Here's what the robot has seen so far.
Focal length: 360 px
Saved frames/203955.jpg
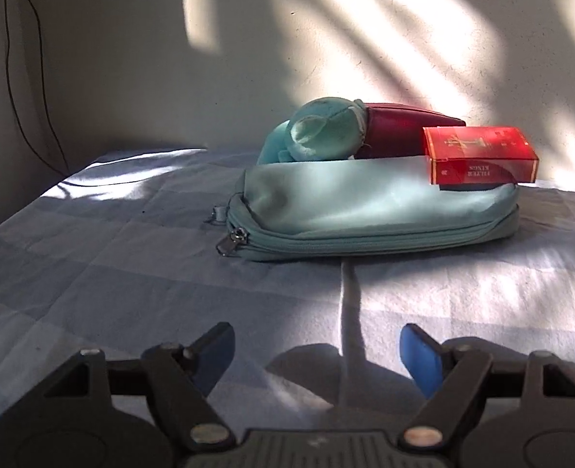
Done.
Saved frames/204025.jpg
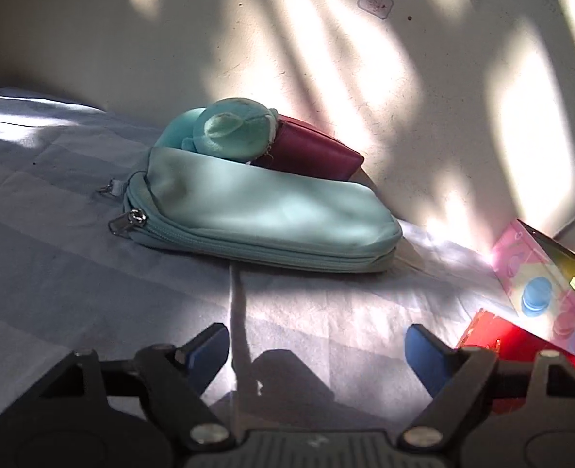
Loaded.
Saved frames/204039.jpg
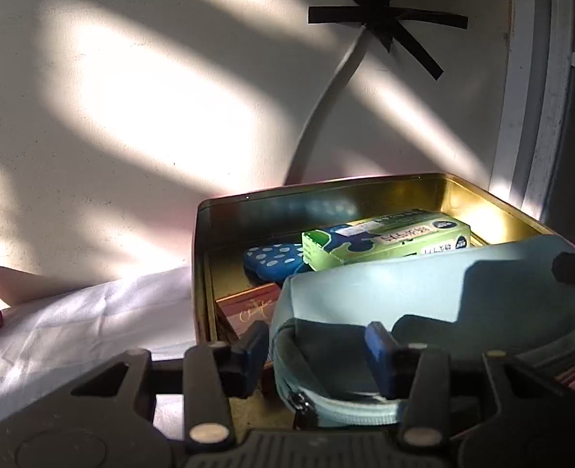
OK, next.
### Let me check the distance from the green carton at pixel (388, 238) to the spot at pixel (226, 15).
Approximately 9.8 in

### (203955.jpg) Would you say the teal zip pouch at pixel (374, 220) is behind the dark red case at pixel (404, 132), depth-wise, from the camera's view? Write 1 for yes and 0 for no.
0

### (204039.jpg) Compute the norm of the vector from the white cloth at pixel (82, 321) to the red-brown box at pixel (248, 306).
Approximately 6.7 in

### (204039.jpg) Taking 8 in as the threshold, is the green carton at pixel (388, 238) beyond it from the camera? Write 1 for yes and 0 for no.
1

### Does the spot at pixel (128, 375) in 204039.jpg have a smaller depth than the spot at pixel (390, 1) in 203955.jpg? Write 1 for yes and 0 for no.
1

